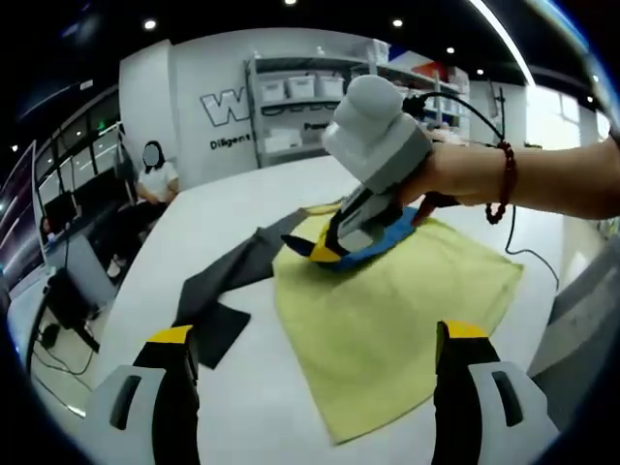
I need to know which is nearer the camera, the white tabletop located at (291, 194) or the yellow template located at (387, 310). yellow template
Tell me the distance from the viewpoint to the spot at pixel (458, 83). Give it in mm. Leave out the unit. 2947
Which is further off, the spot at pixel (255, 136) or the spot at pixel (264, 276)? spot at pixel (255, 136)
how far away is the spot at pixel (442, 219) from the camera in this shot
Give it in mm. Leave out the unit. 389
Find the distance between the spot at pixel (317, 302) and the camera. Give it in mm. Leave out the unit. 244
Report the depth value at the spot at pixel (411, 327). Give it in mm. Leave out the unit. 191
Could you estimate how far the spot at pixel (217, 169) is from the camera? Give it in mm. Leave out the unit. 2354
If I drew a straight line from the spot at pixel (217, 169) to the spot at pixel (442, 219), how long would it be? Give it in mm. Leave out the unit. 2602
